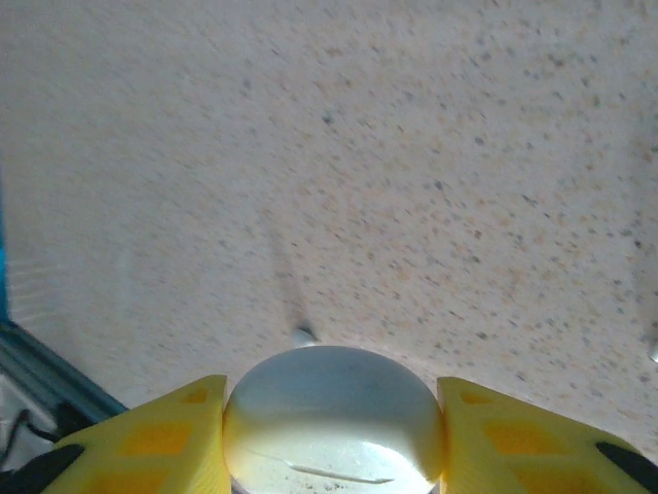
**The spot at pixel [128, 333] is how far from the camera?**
I'd estimate 36.6 cm.

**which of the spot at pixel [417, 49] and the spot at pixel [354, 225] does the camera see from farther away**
That's the spot at pixel [354, 225].

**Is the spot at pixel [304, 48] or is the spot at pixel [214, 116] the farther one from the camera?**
It would be the spot at pixel [214, 116].

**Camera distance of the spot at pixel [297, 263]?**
Close to 24.6 cm.

